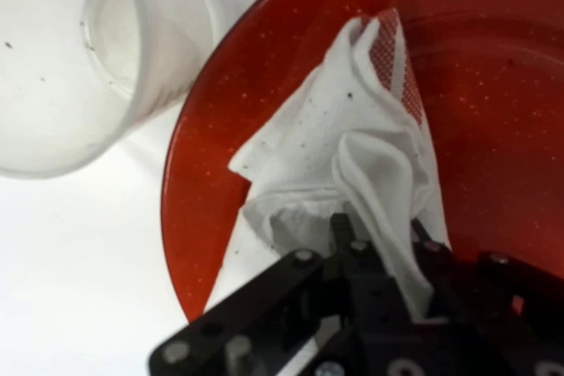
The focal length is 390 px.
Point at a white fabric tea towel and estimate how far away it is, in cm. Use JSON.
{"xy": [363, 166], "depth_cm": 14.5}
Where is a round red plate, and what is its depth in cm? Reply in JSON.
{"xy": [523, 59], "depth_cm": 15.7}
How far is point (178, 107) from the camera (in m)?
0.190
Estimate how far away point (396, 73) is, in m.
0.152
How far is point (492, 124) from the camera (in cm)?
16.8
